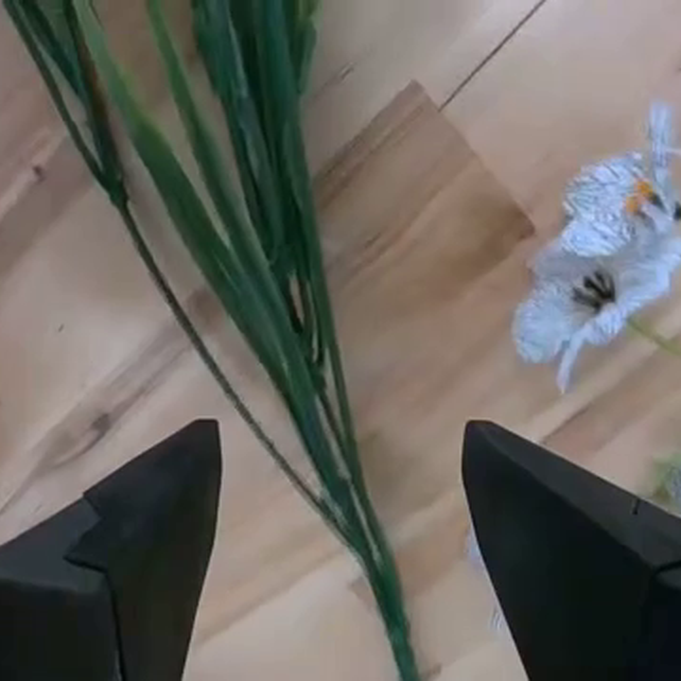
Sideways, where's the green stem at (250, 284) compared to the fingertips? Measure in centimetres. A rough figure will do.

Left by 2 centimetres

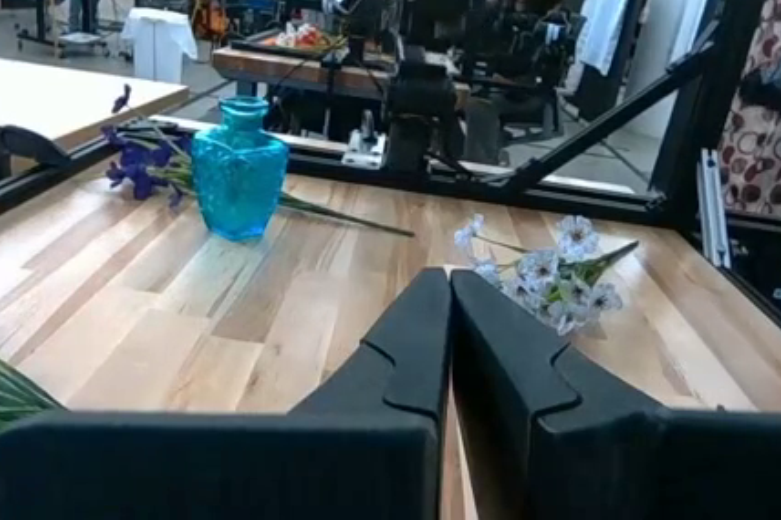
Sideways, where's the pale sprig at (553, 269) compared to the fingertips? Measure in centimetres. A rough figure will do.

Right by 11 centimetres

